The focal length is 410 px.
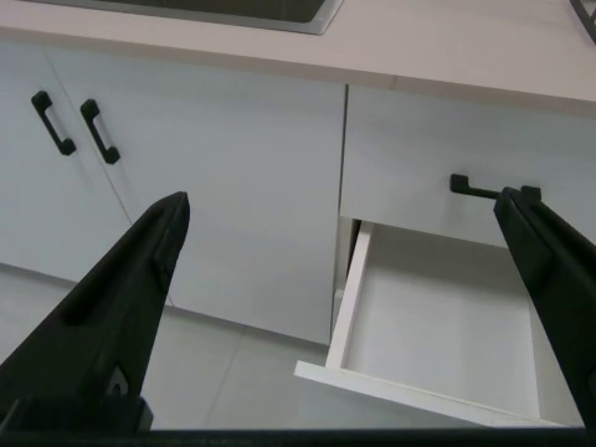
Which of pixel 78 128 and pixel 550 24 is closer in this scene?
pixel 550 24

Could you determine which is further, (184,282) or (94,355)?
(184,282)

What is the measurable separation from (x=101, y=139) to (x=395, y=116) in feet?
1.375

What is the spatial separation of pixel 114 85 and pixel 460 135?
1.368ft

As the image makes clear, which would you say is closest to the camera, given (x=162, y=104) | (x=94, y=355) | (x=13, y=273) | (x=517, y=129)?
(x=94, y=355)

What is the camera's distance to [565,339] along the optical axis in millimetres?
93

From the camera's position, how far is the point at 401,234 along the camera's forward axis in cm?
76.0

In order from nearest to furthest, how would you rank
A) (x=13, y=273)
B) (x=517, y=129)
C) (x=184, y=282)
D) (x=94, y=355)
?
(x=94, y=355)
(x=517, y=129)
(x=184, y=282)
(x=13, y=273)

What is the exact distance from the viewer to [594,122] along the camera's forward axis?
0.371m

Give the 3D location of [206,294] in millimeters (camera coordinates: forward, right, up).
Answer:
(866, -192, -152)

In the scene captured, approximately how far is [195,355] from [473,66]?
869mm

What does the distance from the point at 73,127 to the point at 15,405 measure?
24.32 inches

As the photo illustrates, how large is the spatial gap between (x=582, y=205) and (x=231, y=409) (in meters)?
0.797

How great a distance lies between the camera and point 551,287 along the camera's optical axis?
0.323ft

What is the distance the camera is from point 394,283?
2.285ft

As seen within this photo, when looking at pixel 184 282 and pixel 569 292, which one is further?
pixel 184 282

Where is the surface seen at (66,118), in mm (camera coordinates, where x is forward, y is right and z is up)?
(583, -326, 148)

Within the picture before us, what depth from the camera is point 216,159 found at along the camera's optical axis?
0.555 m

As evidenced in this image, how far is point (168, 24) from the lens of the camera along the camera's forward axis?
476 mm

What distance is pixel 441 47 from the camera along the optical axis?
422 millimetres

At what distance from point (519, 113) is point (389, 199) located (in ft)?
0.600

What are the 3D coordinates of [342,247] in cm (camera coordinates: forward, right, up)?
(62.2, 7.0, -3.8)

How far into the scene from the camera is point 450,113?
405 mm
